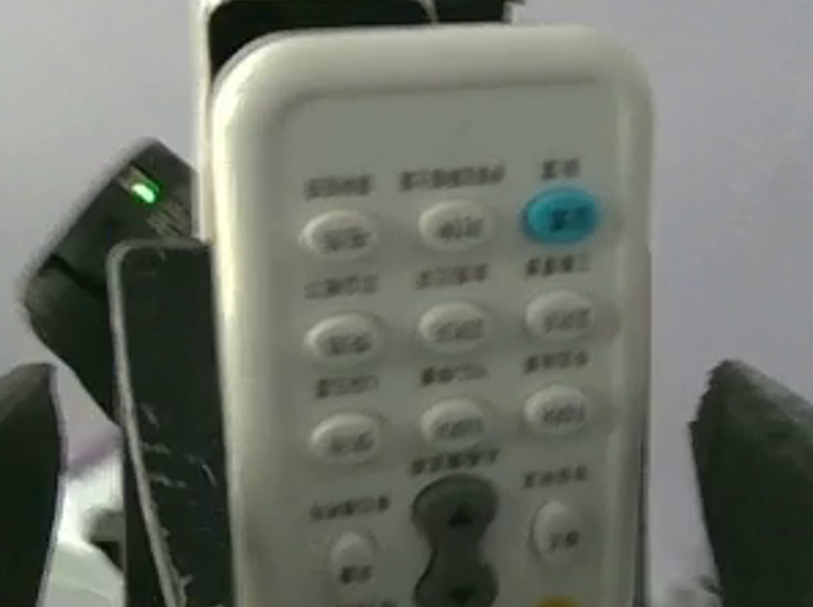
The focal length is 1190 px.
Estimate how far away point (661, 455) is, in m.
0.766
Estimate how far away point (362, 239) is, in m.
0.128
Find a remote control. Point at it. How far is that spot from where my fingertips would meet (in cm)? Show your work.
Where the fingertips would meet: pixel (378, 383), depth ≈ 15.0 cm
Remote control: pixel (433, 151), depth ≈ 12.7 cm
Ahead = object depth - fingertip depth = 12.7 - 15.0 = -2.3 cm
Right of the fingertips ≈ 0.6 cm
Down from the fingertips ≈ -2.7 cm
Total distance = √(ahead² + right² + down²) = √((-2.3)² + 0.6² + (-2.7)²) = 3.6 cm
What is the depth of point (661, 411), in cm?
75.7
